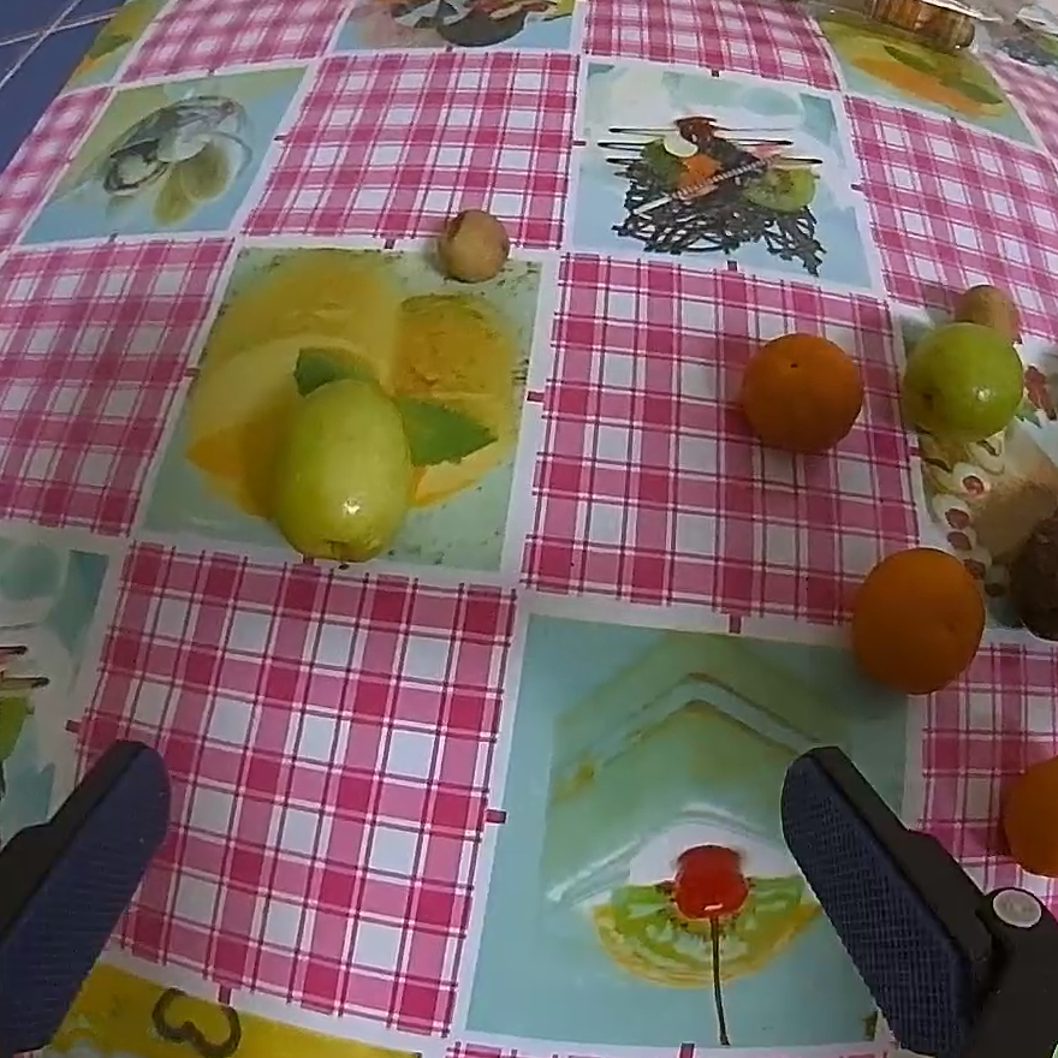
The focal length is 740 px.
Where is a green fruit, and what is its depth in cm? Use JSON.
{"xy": [339, 505], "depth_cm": 17.7}
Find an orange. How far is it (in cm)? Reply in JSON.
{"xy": [921, 604], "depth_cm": 15.8}
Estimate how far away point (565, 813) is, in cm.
17.5
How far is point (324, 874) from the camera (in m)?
0.17
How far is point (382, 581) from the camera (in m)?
0.20
